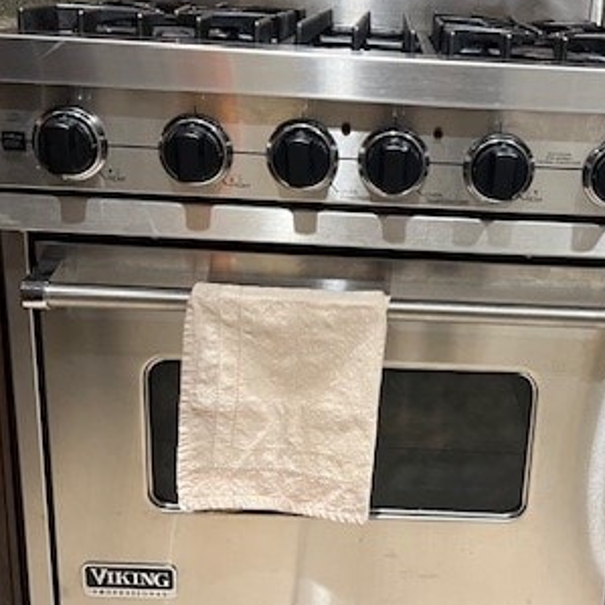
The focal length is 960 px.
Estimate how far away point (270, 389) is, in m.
1.084
